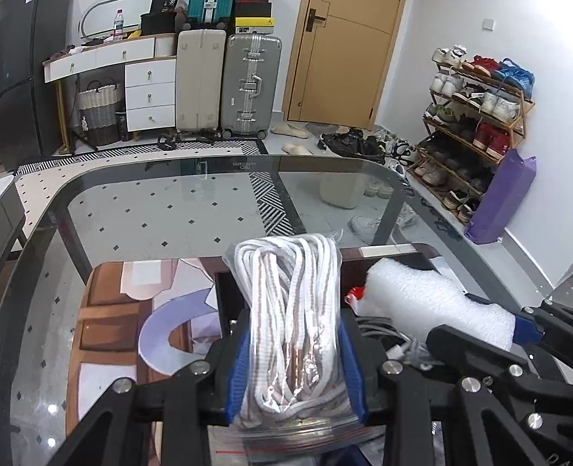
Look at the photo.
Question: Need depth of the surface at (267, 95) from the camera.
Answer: 1.60 m

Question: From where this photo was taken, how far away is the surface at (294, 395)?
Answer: 0.09 m

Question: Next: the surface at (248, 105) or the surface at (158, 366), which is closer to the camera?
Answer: The surface at (158, 366)

